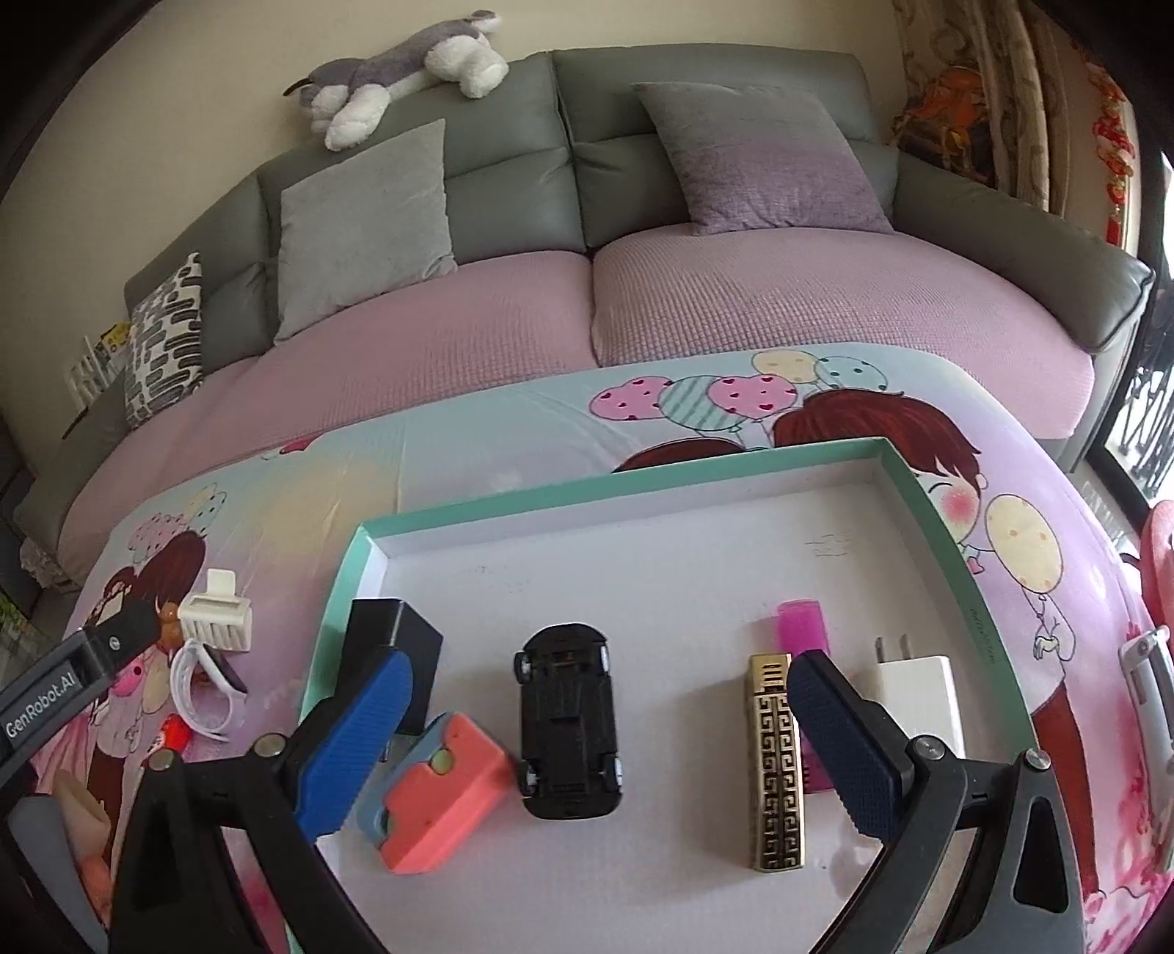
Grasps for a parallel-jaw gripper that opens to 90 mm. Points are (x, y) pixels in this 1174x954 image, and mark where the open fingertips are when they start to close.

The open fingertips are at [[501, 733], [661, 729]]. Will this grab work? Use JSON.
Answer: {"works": true}

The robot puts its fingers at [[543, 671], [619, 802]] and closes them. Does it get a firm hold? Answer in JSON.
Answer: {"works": false, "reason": "too_narrow"}

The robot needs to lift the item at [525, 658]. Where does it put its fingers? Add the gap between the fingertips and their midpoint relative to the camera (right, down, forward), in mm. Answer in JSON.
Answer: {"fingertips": [[509, 735], [652, 717]], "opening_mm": 57, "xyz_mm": [-6, 80, 160]}

